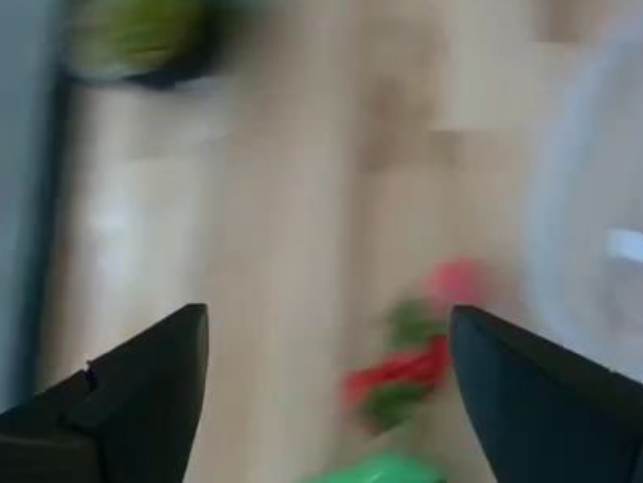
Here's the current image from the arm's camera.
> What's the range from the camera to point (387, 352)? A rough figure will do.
Maybe 0.28 meters.
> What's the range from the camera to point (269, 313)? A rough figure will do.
Maybe 0.31 meters.
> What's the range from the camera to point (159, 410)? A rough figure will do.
Maybe 0.07 meters.
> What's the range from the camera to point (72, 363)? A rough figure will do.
Maybe 0.37 meters.
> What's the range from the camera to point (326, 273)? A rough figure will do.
Maybe 0.30 meters.
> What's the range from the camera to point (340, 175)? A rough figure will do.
Maybe 0.30 meters.
